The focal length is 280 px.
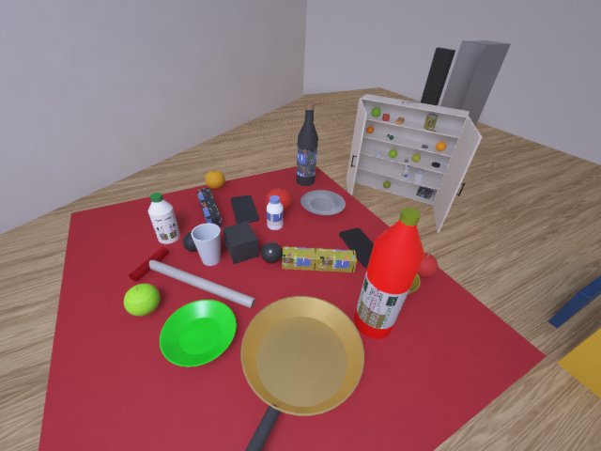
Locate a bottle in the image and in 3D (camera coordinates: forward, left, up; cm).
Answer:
(163, 219), at (78.0, 37.6, 1.7)

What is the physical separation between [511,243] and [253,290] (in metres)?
2.330

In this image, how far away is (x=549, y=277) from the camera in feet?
6.414

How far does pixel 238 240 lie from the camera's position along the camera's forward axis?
75.4 cm

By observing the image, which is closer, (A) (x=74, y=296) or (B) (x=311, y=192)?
(A) (x=74, y=296)

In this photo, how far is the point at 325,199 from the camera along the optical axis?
104.4 cm

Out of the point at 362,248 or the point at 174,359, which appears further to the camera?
the point at 362,248

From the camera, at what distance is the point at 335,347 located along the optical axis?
1.968 feet

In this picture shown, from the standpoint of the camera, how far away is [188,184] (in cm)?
271.3

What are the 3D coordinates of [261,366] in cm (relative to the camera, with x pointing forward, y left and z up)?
(56.1, 7.7, -28.0)

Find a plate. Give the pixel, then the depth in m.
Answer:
(323, 202), 1.029 m

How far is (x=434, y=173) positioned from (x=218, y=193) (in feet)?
7.287

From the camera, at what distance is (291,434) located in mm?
479

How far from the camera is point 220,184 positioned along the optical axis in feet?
3.439

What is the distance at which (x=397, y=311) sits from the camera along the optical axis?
0.570 m

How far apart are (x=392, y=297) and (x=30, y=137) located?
8.869 feet

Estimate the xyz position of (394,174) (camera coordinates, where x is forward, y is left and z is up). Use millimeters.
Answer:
(2702, -901, 488)

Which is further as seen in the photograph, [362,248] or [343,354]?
[362,248]

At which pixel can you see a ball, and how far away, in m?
(271, 252), 0.748 m

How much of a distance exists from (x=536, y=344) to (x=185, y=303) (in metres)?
1.864
